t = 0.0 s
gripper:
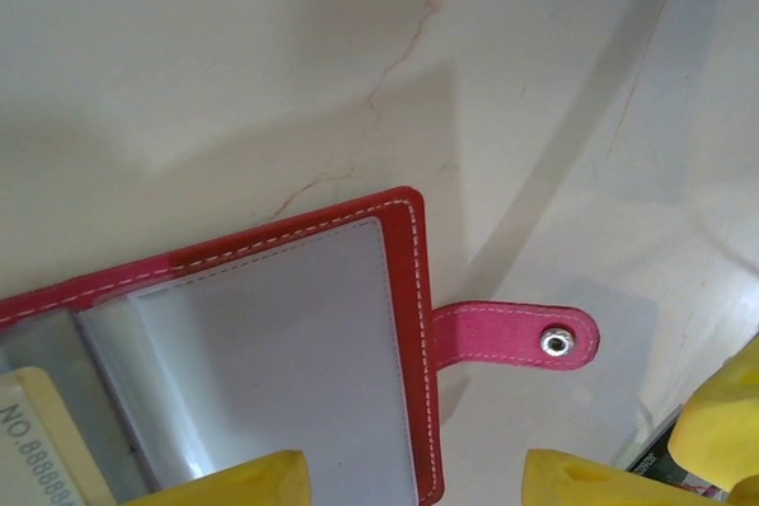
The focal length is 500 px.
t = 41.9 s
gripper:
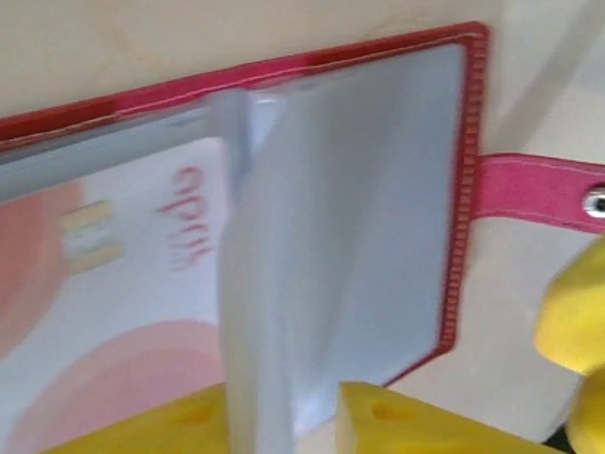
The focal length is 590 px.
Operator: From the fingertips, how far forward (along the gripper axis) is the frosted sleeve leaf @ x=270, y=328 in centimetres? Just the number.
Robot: 3.5
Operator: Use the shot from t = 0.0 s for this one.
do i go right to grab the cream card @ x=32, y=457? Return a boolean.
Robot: False
